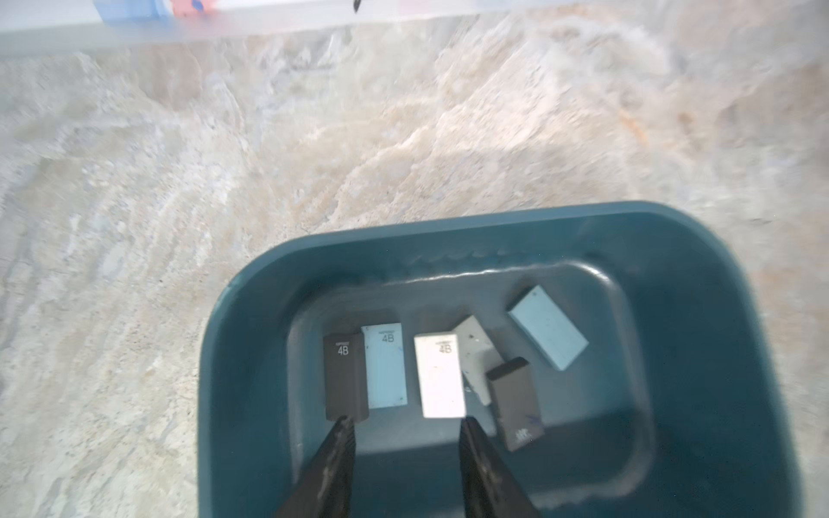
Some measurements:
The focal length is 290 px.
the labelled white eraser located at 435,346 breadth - 0.9 inches
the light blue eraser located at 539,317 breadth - 1.0 inches
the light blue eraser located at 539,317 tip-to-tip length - 1.8 inches
